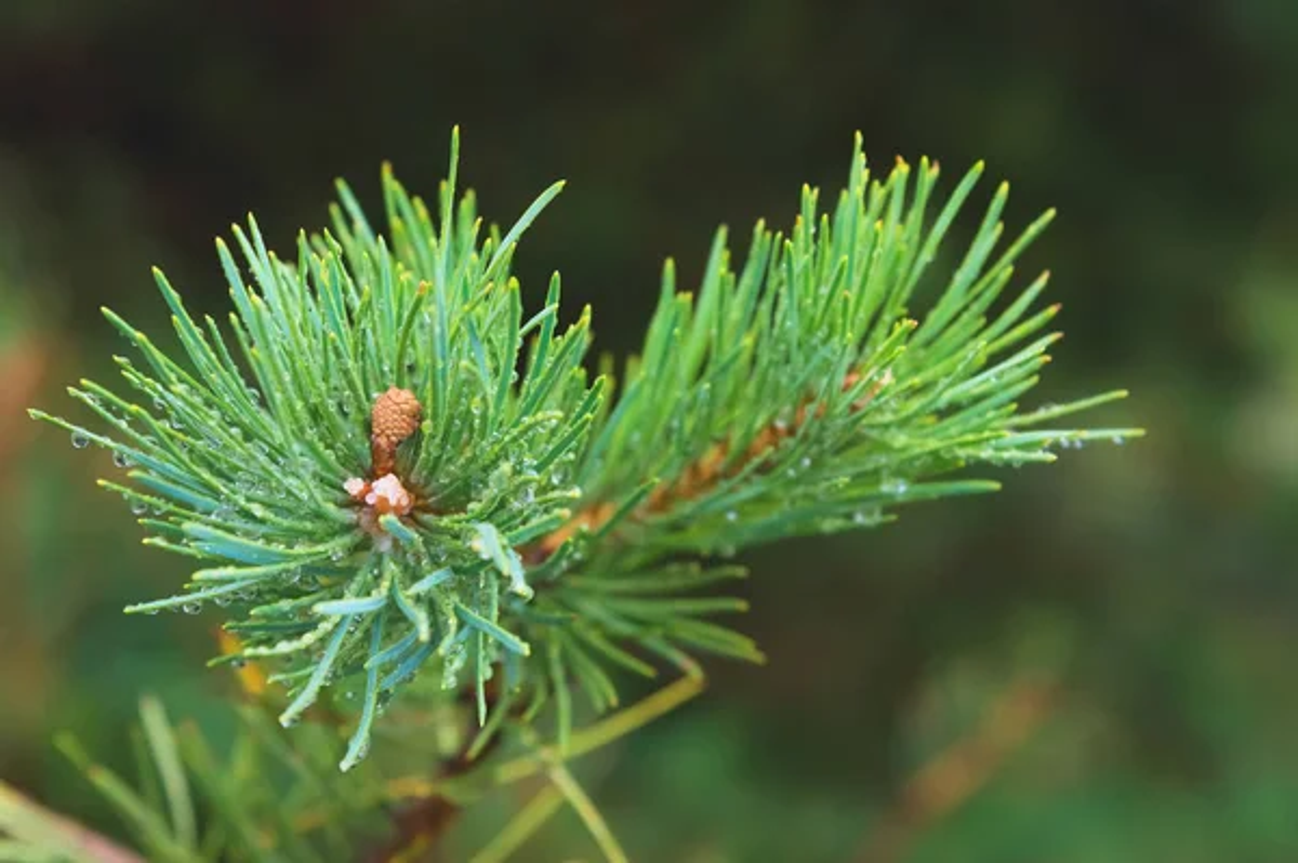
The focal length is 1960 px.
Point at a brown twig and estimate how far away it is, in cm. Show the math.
Location: (699, 470)
Opposite edges: (526, 556), (890, 379)
Size in pixels = √((890 - 526)² + (556 - 379)²) = 405 px
Real size ≈ 6.6 cm
Distance from the camera = focal length × real size / size in pixels = 1960 × 6.6 / 405 = 31.9 cm
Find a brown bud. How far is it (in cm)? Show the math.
Location: (392, 427)
Opposite edges: (375, 474), (405, 390)
Size in pixels = √((405 - 375)² + (474 - 390)²) = 89 px
Real size ≈ 1.2 cm
Distance from the camera = focal length × real size / size in pixels = 1960 × 1.2 / 89 = 26.4 cm
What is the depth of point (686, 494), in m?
0.323
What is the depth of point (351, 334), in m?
0.268
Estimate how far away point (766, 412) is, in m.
0.312
